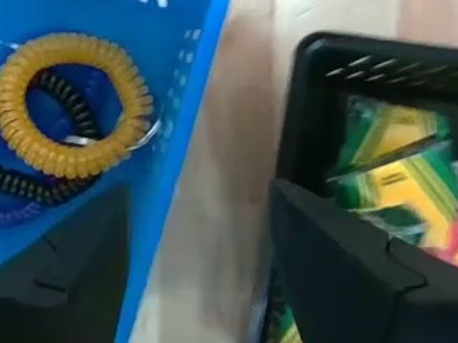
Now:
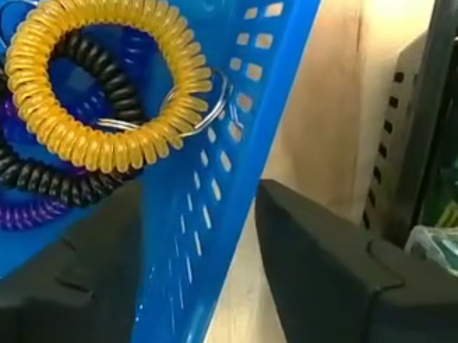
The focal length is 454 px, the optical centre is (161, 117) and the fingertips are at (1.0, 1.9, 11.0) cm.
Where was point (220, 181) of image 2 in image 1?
[154, 182]
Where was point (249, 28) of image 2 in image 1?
[179, 66]
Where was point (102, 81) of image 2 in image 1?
[68, 107]
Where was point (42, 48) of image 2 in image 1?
[20, 83]
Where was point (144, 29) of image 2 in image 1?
[99, 67]
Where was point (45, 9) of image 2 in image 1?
[22, 53]
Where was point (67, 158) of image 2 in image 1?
[40, 168]
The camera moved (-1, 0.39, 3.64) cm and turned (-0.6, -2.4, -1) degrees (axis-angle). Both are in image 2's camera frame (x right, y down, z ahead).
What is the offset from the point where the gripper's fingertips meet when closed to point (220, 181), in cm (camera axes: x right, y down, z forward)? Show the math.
Same point in image 1: (154, 182)
Lens distortion: small
Corrected for the turn = (154, 182) rotated by (0.6, 2.4, 1) degrees = (172, 177)
Disparity in x = 172 - 220 = -48 px
Pixels from centre = 172 - 161 = 11 px
Depth = (focal length * move right - pixels from centre * move ahead) / disparity = (454 * (-1) - 11 * 3.64) / (-48) = (-454 - 40.04) / (-48) = -494.04 / (-48) = 10.3 cm
Right of the camera = (x - centre x) * depth / focal length = (220 - 161) * 10.3 / 454 = 1.3 cm
Down from the camera = (y - centre y) * depth / focal length = (181 - 117) * 10.3 / 454 = 1.5 cm
Offset = (right, down, depth) - fingertips = (1.3, 1.5, 10.3) - (1.0, 1.9, 11.0) = (0.3, -0.4, -0.7) cm
Between the fingers? yes
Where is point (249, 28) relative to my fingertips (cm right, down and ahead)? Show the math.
Same point in image 1: (179, 66)
Lens distortion: small
Corrected for the turn = (179, 66) rotated by (0.6, 2.4, 1) degrees = (199, 62)
Disparity in x = 199 - 249 = -50 px
Pixels from centre = 199 - 161 = 38 px
Depth = (focal length * move right - pixels from centre * move ahead) / disparity = (454 * (-1) - 38 * 3.64) / (-50) = (-454 - 138.32) / (-50) = -592.32 / (-50) = 11.8 cm
Right of the camera = (x - centre x) * depth / focal length = (249 - 161) * 11.8 / 454 = 2.3 cm
Down from the camera = (y - centre y) * depth / focal length = (28 - 117) * 11.8 / 454 = -2.3 cm
Offset = (right, down, depth) - fingertips = (2.3, -2.3, 11.8) - (1.0, 1.9, 11.0) = (1.3, -4.2, 0.8) cm
Between the fingers? no
